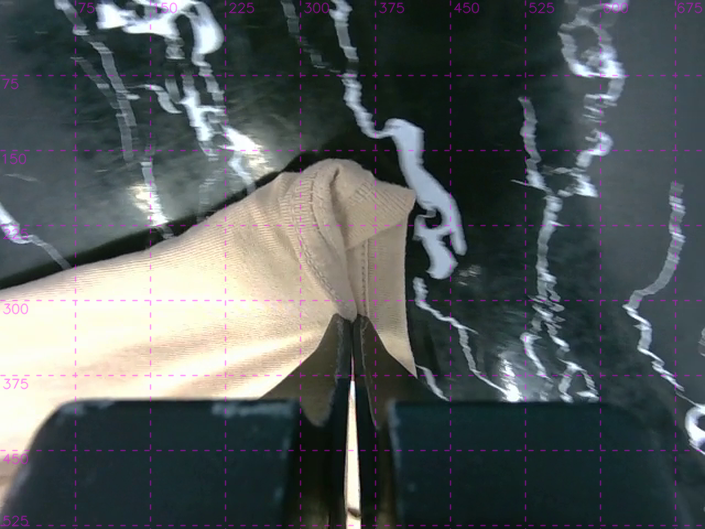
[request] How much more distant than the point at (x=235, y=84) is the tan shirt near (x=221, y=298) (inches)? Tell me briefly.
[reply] Roughly 1.4 in farther from the camera.
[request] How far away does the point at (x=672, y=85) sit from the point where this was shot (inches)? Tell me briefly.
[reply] Estimated at 4.0 in.
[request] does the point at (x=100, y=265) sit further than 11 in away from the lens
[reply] no
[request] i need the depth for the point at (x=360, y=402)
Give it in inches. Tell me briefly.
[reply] About 3.1 in from the camera.
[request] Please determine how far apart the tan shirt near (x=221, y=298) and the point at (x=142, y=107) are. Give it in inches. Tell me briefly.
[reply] 2.5 in or so.
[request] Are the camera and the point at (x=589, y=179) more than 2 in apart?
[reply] yes
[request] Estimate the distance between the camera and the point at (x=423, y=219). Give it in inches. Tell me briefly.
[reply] The depth is 5.1 in.
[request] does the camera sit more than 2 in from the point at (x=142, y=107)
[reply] yes
